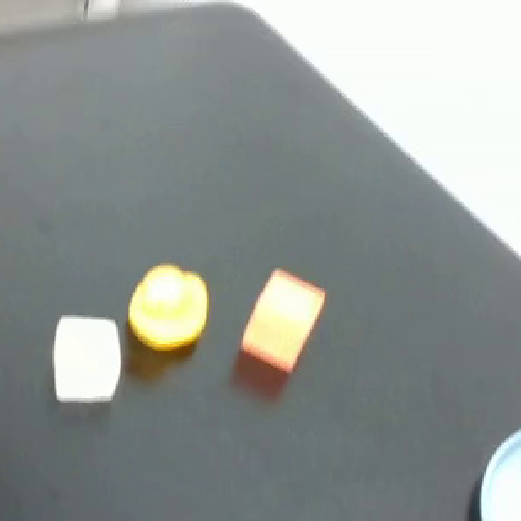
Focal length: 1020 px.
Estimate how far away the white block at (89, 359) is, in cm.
57.9
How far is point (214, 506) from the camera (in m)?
0.53
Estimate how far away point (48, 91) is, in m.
0.73
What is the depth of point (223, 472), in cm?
54.4
